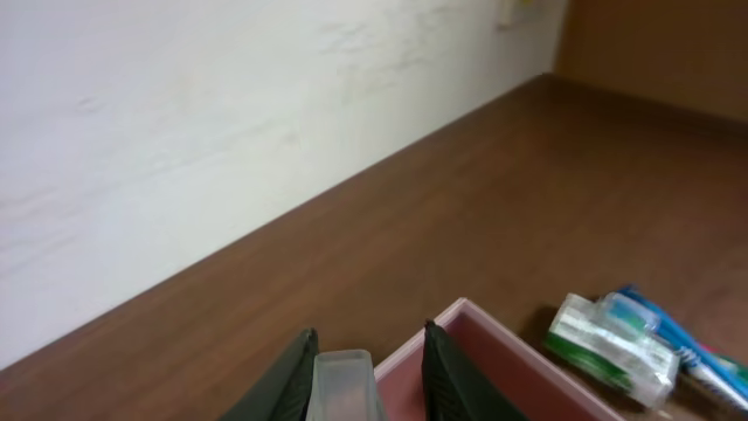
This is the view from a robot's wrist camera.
What direction, left or right, puts the gripper in line with the small green-and-white Dettol carton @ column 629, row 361?
[A] right [B] left
=> [A] right
what depth is the small green-and-white Dettol carton at
[A] 13.7 centimeters [B] 135.9 centimeters [C] 29.4 centimeters [D] 63.2 centimeters
=> [C] 29.4 centimeters
For the small green-and-white Dettol carton, give the up-or-down offset from the gripper's boresight in the wrist image.
[A] 16.3 centimeters down [B] 16.3 centimeters up
=> [A] 16.3 centimeters down
